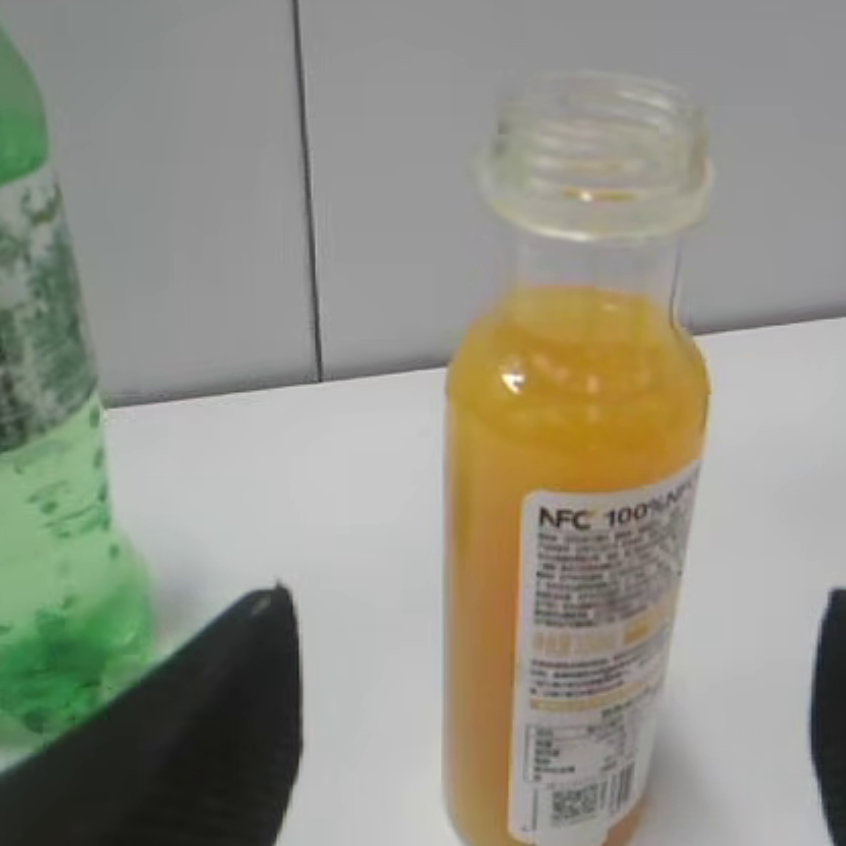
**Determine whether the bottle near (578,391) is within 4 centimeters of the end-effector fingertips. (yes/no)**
no

